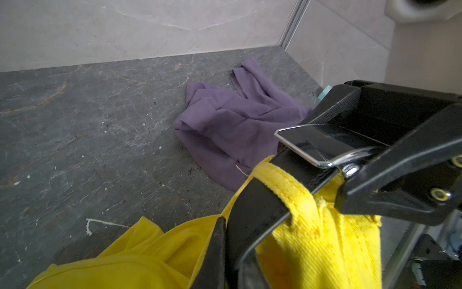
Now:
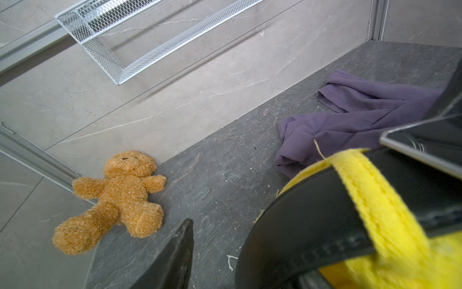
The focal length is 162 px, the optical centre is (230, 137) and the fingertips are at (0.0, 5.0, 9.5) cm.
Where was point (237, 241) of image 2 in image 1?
[104, 203]
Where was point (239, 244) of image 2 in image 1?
[107, 206]
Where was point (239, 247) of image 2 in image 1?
[106, 210]
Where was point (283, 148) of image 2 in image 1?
[185, 113]
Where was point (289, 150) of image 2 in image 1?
[191, 117]
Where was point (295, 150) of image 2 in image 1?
[196, 119]
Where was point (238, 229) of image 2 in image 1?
[109, 190]
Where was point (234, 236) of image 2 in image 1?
[103, 198]
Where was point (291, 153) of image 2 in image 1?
[191, 121]
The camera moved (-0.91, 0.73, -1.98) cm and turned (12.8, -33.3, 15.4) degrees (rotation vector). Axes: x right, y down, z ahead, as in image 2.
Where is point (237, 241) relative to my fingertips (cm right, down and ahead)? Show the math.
Same point in image 1: (104, 203)
Lens distortion: small
With the camera's turn undone = (104, 203) rotated by (-12.8, 33.3, -15.4) degrees = (233, 249)
Disparity in y = 249 − 241 = 8 px, too small to triangulate
Depth ≈ 31.7 cm
Right of the camera ≈ 1.3 cm
Down from the camera ≈ 19.1 cm
From the fingertips = (right, down, depth) − fingertips = (1.3, 19.1, 31.7) − (0.0, 5.0, 9.5) = (1.3, 14.1, 22.2) cm
Would closing now pinch that exact spot? no
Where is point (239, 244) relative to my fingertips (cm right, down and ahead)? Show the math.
Same point in image 1: (107, 206)
Lens distortion: small
With the camera's turn undone = (107, 206) rotated by (-12.8, 33.3, -15.4) degrees = (235, 252)
Disparity in y = 252 − 244 = 8 px, too small to triangulate
Depth ≈ 31.3 cm
Right of the camera ≈ 1.7 cm
Down from the camera ≈ 19.4 cm
From the fingertips = (right, down, depth) − fingertips = (1.7, 19.4, 31.3) − (0.0, 5.0, 9.5) = (1.7, 14.4, 21.8) cm
Would closing now pinch that exact spot? no
